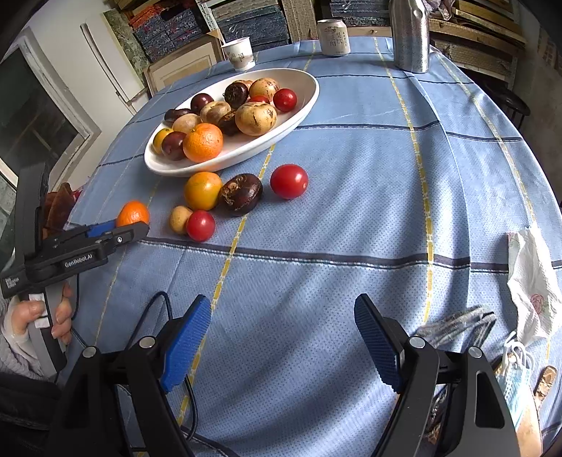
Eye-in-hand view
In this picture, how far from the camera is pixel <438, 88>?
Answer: 24.0 centimeters.
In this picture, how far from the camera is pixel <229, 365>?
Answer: 13.6 centimeters.
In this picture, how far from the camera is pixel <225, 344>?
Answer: 14.6 centimeters.
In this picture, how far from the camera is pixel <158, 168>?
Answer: 23.2 centimeters.
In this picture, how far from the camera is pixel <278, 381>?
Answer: 12.3 centimeters.
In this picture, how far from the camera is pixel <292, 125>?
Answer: 20.1 centimeters.
